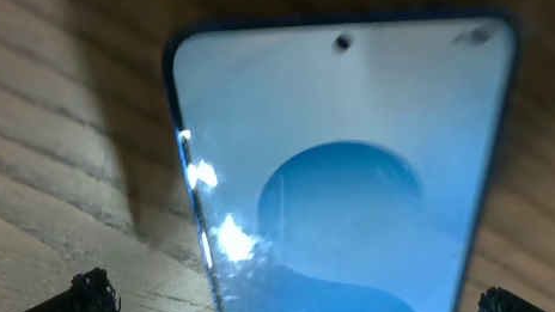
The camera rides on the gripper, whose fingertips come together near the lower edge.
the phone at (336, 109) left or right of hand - right
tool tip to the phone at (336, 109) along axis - 1.7 cm
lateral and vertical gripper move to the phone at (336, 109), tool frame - 1.0 cm to the right, then 4.5 cm up
